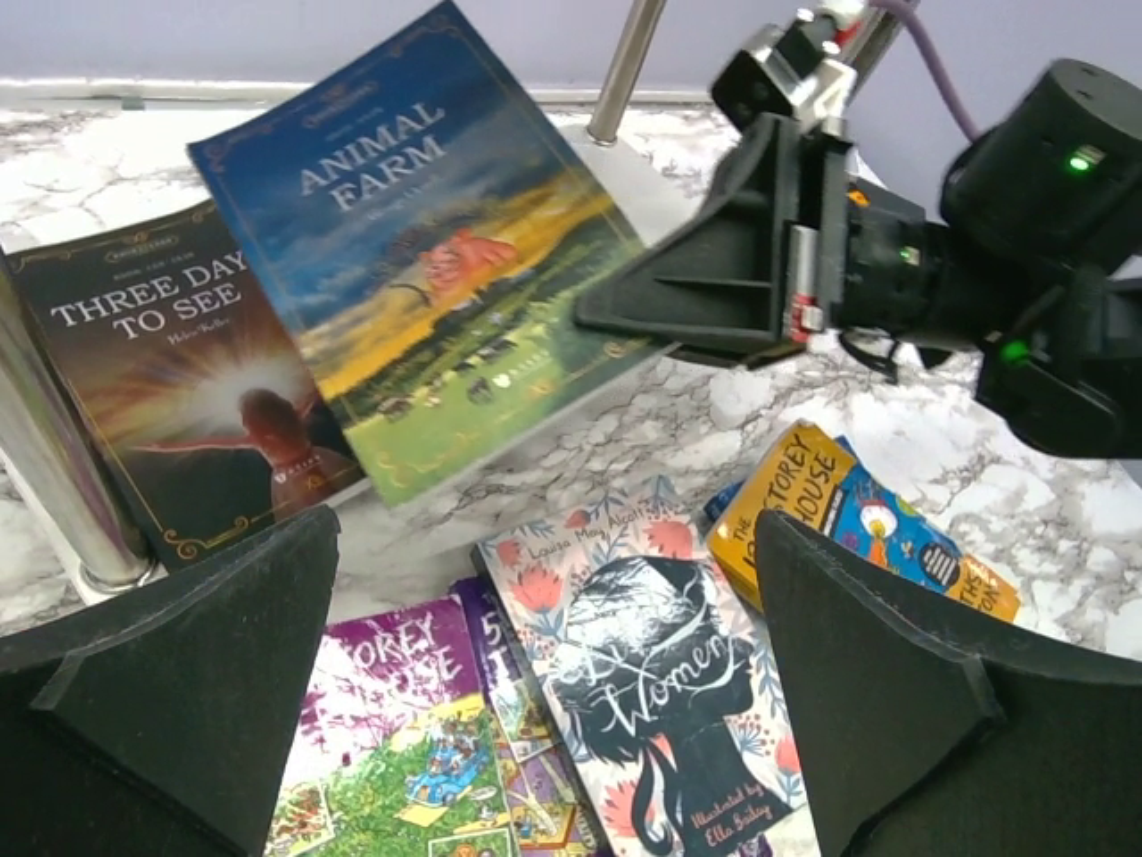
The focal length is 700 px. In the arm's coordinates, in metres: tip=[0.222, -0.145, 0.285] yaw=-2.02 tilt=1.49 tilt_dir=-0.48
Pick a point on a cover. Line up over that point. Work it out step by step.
Cover: pixel (655, 670)
Spot straight below the gripper: (419, 751)
Gap right in the image ≈ 0.120 m
Gap up in the image ≈ 0.043 m
Image right, in the arm's axes = (cos(yaw), sin(yaw)) = (cos(-2.02), sin(-2.02)) = (-0.434, -0.901)
Image up, in the arm's axes = (-sin(yaw), cos(yaw)) = (0.901, -0.434)
Move = gap right * image right + gap up * image up = 0.120 * (-0.434, -0.901) + 0.043 * (0.901, -0.434) = (-0.013, -0.127) m
New position = tip + move = (0.222, -0.145) + (-0.013, -0.127) = (0.209, -0.272) m
Length of the move = sqrt((-0.013)^2 + (-0.127)^2) = 0.128 m
Lined up before moving (within 0.02 m)? 0.128 >= 0.02, so no
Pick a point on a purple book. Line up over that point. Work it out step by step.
Purple book: pixel (554, 813)
Spot straight below the gripper: (419, 751)
Gap right in the image ≈ 0.071 m
Gap up in the image ≈ -0.025 m
Image right, in the arm's axes = (cos(yaw), sin(yaw)) = (cos(-2.02), sin(-2.02)) = (-0.434, -0.901)
Image up, in the arm's axes = (-sin(yaw), cos(yaw)) = (0.901, -0.434)
Move = gap right * image right + gap up * image up = 0.071 * (-0.434, -0.901) + (-0.025) * (0.901, -0.434) = (-0.053, -0.053) m
New position = tip + move = (0.222, -0.145) + (-0.053, -0.053) = (0.169, -0.198) m
Length of the move = sqrt((-0.053)^2 + (-0.053)^2) = 0.075 m
Lined up before moving (within 0.02 m)? 0.075 >= 0.02, so no
